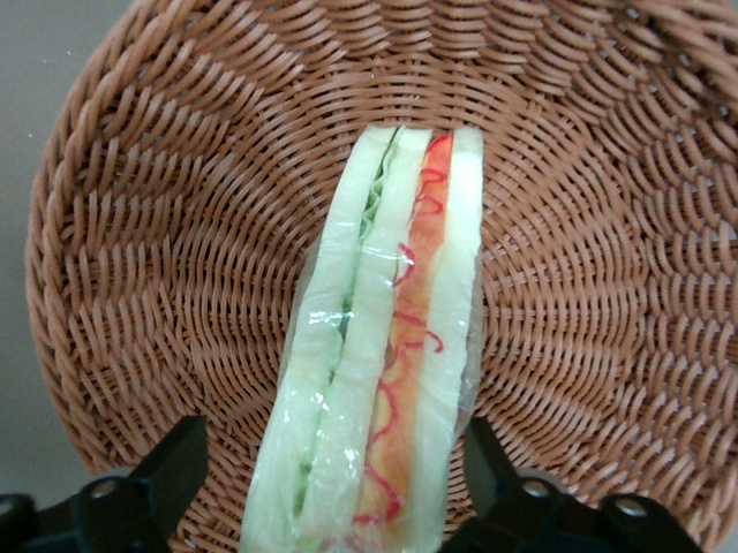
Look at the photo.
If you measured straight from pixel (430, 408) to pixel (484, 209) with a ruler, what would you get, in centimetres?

Somewhere around 10.5 centimetres.

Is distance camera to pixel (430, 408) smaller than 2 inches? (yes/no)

No.

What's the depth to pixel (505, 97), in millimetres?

Looks like 184 millimetres.

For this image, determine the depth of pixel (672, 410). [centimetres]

18.8 centimetres from the camera.

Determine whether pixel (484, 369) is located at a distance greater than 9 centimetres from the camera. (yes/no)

Yes.

